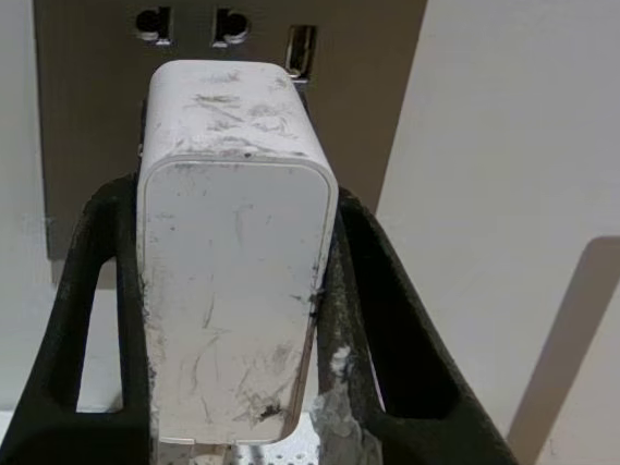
- depth reading for the spot at (543,349): 25.4 cm.
- depth reading for the spot at (406,454): 8.5 cm.
- depth reading for the spot at (578,281): 24.1 cm.
